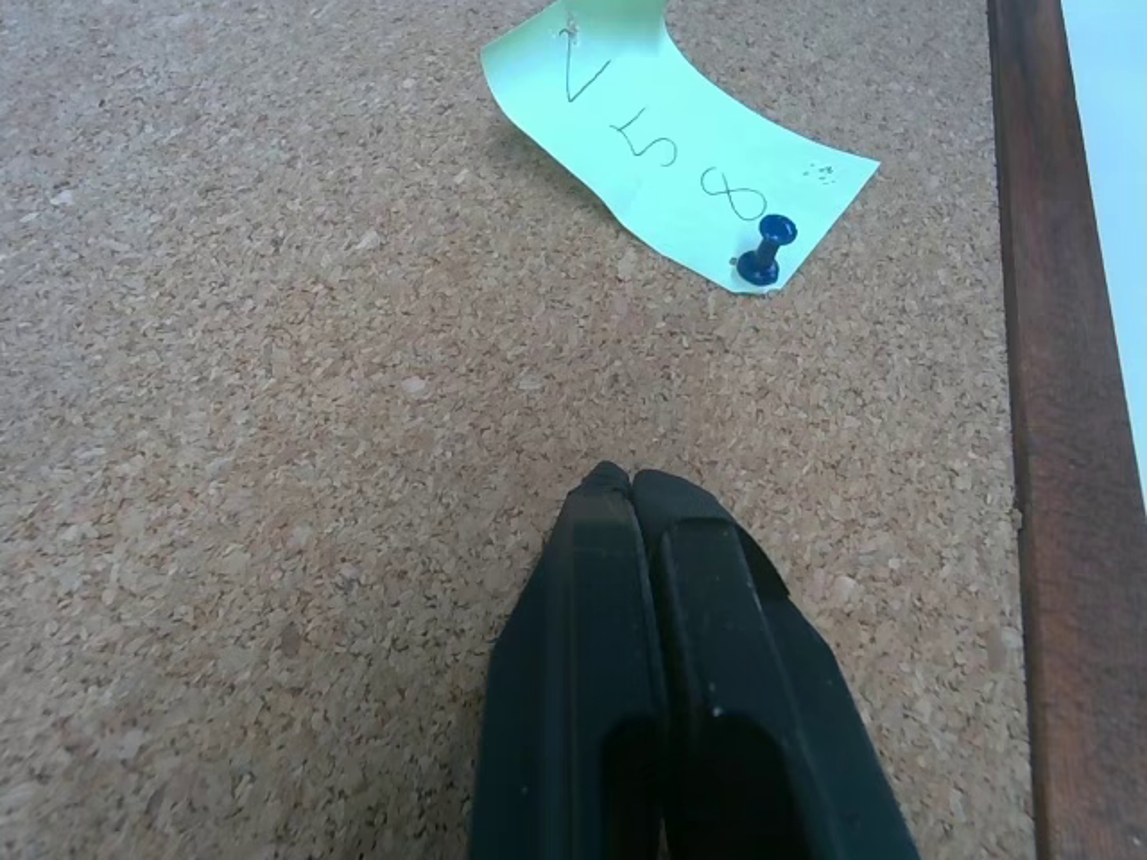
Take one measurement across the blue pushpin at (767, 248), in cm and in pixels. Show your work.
Actual size ≈ 1.3 cm
Opposite edges: (751, 282), (783, 217)
Apparent size = √((783 - 751)² + (282 - 217)²) = 72 px
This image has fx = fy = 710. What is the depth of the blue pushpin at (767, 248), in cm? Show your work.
Depth = focal length · actual size / apparent size = 710 · 1.3 / 72 = 12.8 cm
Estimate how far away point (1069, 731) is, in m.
0.090
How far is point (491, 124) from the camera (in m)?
0.155
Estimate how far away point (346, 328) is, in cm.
12.2
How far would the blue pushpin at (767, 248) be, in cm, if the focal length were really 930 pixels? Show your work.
Depth = focal length · actual size / apparent size = 930 · 1.3 / 72 = 16.8 cm
